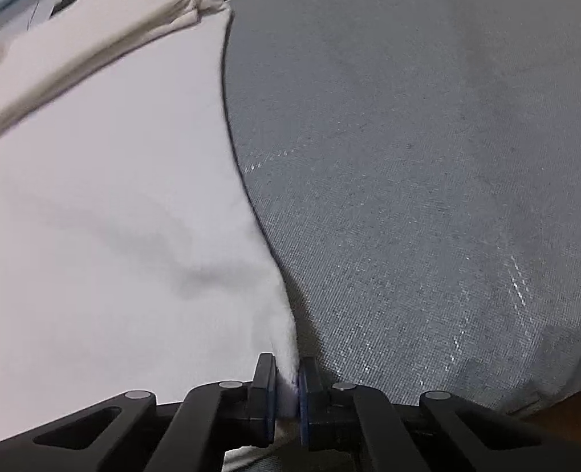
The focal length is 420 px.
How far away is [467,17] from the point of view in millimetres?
263

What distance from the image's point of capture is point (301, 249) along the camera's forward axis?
0.703 ft

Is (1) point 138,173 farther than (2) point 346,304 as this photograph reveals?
Yes

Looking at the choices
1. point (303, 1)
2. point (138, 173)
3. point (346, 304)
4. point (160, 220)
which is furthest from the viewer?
point (303, 1)

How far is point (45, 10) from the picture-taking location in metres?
0.476

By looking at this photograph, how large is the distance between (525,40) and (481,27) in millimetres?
33

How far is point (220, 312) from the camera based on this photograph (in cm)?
18.4

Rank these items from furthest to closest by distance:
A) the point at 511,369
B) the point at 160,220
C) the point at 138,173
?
the point at 138,173 → the point at 160,220 → the point at 511,369

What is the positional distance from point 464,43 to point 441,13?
1.51 inches

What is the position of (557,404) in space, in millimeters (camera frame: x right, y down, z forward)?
(120, 73, 152)

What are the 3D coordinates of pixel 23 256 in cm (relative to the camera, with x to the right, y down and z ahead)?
(-18.8, 1.1, 25.8)

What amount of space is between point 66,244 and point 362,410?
234 millimetres

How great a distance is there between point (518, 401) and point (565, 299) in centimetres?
5.4

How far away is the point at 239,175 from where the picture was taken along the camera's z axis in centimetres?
24.4

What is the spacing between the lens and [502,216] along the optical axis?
0.643 ft

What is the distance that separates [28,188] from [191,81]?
0.506 feet

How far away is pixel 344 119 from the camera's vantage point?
0.803 feet

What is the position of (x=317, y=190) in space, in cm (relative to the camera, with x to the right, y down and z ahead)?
(1.5, -2.5, 22.8)

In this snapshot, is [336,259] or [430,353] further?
[336,259]

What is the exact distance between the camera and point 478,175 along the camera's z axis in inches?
8.21

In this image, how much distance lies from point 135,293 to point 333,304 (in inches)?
3.87

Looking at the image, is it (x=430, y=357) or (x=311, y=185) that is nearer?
(x=430, y=357)

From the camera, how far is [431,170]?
0.710ft
